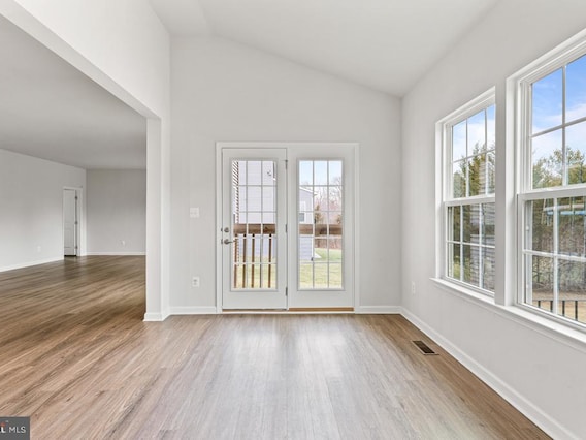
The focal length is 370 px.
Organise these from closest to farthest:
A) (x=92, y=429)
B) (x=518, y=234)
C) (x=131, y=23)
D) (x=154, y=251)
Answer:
(x=92, y=429), (x=518, y=234), (x=131, y=23), (x=154, y=251)

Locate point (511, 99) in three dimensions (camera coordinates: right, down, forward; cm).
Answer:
(145, -80, 245)

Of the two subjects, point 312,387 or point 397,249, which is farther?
point 397,249

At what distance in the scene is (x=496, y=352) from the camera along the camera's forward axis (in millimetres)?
2518

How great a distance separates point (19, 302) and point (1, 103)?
8.79ft

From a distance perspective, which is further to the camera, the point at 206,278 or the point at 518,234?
the point at 206,278

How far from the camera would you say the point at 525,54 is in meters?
2.25

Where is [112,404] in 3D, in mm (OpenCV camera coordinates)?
(-1137, 1162, 2308)

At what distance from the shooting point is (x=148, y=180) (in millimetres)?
4196

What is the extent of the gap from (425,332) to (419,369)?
941mm

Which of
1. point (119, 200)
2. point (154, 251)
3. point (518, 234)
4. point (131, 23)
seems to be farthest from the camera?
point (119, 200)

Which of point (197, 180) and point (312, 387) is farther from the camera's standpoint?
point (197, 180)

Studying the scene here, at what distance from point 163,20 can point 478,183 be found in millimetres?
3653

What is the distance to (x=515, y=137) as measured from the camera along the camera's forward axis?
244 centimetres

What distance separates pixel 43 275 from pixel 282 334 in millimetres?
6097

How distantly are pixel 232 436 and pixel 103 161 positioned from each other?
9.40m

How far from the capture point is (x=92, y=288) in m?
6.00

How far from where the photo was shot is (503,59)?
2473 mm

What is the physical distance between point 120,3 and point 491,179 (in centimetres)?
327

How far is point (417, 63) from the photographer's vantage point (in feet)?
11.8

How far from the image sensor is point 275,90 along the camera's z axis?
443 cm

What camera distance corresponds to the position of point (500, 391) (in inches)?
96.0

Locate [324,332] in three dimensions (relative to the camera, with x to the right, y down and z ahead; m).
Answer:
(0.32, 1.14, 3.76)
